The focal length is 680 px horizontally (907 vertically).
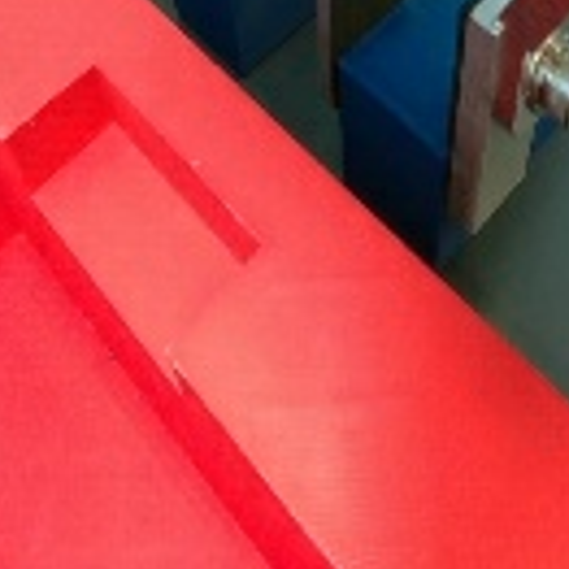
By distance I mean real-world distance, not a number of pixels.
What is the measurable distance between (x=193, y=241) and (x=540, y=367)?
7.7 centimetres

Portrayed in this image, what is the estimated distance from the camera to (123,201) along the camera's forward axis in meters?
0.114

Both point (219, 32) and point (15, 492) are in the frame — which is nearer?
point (15, 492)

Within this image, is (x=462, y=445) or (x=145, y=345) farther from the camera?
(x=145, y=345)

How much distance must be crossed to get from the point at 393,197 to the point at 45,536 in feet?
0.300

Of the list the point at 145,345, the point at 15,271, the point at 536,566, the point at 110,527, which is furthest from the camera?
the point at 15,271

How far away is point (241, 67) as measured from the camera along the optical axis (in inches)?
7.73

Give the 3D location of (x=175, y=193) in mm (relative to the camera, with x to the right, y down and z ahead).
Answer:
(-17, -11, 113)

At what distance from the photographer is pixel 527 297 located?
5.75 inches

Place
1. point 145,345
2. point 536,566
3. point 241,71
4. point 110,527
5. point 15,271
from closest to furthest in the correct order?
point 536,566 → point 145,345 → point 110,527 → point 15,271 → point 241,71

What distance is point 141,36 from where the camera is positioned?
0.378 feet

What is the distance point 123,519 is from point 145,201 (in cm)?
4.7

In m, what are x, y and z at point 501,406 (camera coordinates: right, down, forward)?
(0.026, 0.011, 0.079)

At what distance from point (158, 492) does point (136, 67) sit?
0.059 meters

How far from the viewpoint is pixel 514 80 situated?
0.373ft

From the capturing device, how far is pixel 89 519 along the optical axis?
132 millimetres

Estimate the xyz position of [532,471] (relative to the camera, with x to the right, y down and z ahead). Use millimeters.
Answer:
(28, 16, 76)

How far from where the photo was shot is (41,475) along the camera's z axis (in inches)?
5.40

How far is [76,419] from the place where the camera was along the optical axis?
141 mm

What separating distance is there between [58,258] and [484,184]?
0.267 feet

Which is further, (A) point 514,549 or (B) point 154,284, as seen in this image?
(B) point 154,284

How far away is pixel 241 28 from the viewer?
0.194 meters
